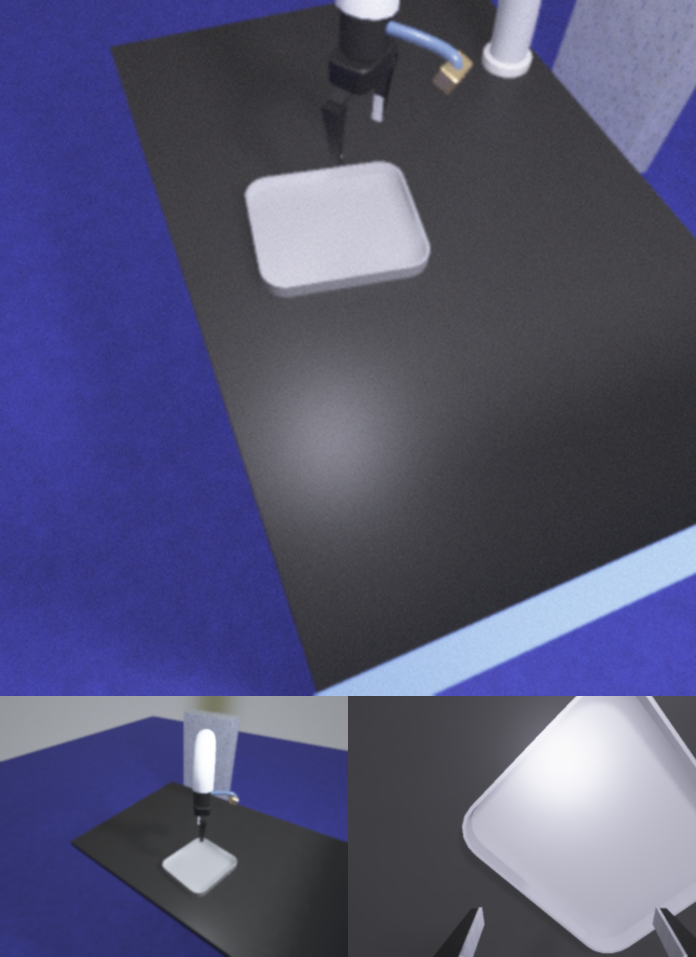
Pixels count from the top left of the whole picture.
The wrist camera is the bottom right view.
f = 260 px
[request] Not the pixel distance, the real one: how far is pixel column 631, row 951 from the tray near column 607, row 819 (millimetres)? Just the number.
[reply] 201
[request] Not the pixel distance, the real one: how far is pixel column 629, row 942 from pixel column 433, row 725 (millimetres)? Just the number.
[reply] 322
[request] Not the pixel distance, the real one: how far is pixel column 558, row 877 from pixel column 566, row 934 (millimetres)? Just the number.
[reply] 91
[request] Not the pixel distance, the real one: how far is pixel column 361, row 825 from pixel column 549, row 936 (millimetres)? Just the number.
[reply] 254
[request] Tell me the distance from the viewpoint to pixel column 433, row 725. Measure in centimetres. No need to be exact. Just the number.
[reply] 26
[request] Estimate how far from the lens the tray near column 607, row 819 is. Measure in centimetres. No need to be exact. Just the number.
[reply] 27
